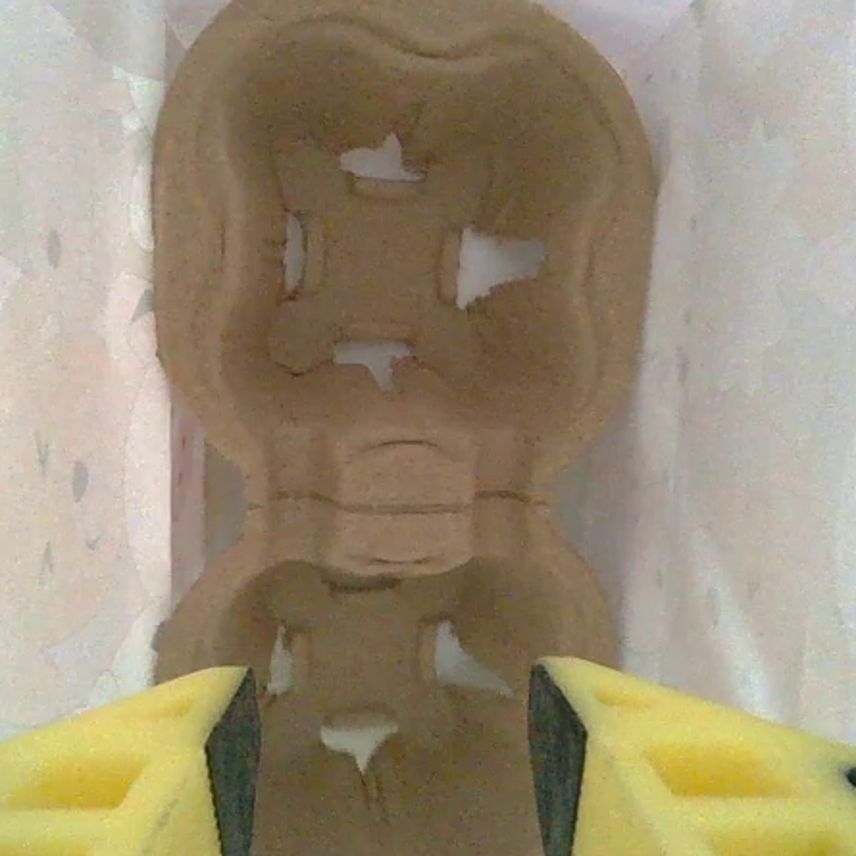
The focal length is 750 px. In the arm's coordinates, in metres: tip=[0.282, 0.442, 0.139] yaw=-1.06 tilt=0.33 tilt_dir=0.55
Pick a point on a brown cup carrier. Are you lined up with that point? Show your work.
Brown cup carrier: pixel (399, 531)
Spot straight below the gripper: (396, 532)
Error right in the image ≈ 0.001 m
Error up in the image ≈ 0.000 m
Image right, in the arm's axes = (cos(yaw), sin(yaw)) = (cos(-1.06), sin(-1.06)) = (0.489, -0.872)
Image up, in the arm's axes = (-sin(yaw), cos(yaw)) = (0.872, 0.489)
Move = error right × image right + error up × image up = 0.001 × (0.489, -0.872) + 0.000 × (0.872, 0.489) = (0.000, -0.001) m
Target = tip + move = (0.282, 0.442) + (0.000, -0.001) = (0.282, 0.441) m
Distance to move = √(0.000² + (-0.001)²) = 0.001 m
Lined up (within 0.02 m)? 0.001 < 0.02, so yes
